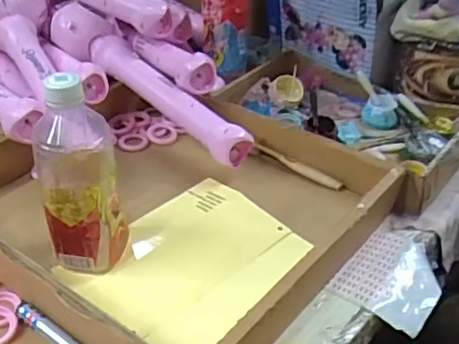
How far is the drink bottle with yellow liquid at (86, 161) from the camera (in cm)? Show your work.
Edge pixels: (61, 72), (91, 273)
Physical size ≈ 17.6 cm
Size in the image = √((91 − 61)² + (273 − 72)²) = 203 px
Focal length ≈ 570 px
Distance from the camera = focal length × physical size ÷ size in the image = 570 × 17.6 ÷ 203 = 49.4 cm
